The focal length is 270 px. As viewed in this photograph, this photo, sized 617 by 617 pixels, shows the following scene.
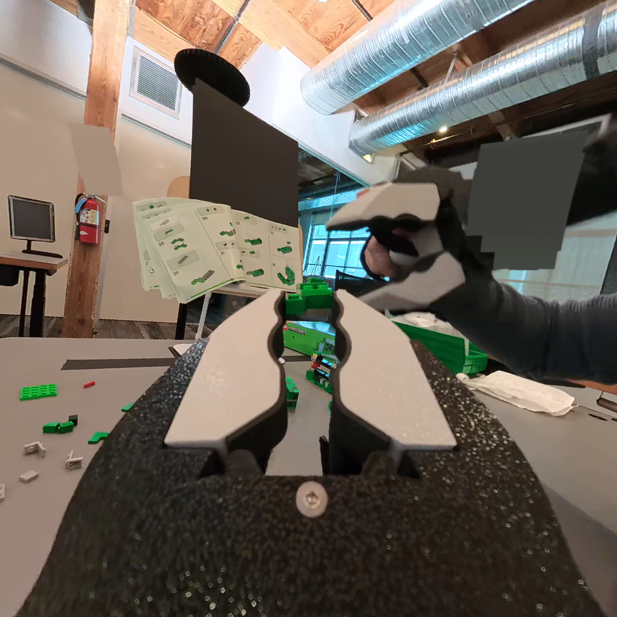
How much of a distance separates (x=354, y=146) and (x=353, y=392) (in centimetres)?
401.3

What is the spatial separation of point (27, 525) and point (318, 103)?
11.997ft

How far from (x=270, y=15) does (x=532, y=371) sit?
12.185 feet

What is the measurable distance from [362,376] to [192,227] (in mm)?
539

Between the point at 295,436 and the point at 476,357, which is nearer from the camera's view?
the point at 295,436

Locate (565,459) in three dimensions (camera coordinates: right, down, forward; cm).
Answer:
(41.0, 24.0, 42.8)

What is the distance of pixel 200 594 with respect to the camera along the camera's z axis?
0.127ft

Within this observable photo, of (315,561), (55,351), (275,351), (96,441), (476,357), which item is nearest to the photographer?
(315,561)

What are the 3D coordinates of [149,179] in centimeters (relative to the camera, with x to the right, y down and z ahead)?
(-195.2, -158.1, 332.4)

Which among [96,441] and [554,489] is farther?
[554,489]

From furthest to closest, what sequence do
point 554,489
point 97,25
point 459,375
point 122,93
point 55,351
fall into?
point 122,93
point 97,25
point 459,375
point 55,351
point 554,489

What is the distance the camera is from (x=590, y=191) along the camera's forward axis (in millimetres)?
153

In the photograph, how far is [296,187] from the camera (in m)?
0.758

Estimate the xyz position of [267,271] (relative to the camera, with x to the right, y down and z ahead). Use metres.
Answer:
(-0.099, -0.089, 0.644)

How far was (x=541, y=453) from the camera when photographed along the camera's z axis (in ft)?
1.419

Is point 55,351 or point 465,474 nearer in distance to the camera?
point 465,474

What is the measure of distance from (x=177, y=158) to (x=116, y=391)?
394.5cm

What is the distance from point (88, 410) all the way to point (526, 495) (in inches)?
16.62

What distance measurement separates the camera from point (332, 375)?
1.722ft

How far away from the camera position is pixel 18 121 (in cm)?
261.0

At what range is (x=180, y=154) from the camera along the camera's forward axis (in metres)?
3.476

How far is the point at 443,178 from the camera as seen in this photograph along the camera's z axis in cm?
20.0

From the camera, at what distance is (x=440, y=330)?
895 mm
